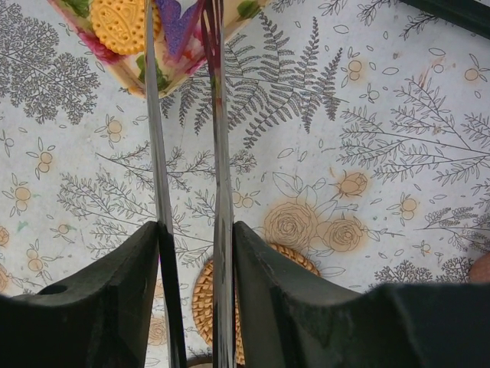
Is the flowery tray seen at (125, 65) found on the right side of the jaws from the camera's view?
No.
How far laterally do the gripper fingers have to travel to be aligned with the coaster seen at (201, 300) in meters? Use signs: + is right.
0.005
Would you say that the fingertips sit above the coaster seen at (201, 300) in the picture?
Yes.
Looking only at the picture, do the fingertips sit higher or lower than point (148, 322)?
Higher.
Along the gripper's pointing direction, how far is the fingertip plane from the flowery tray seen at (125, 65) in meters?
0.137
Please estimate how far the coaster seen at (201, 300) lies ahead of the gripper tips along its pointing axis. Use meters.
0.019
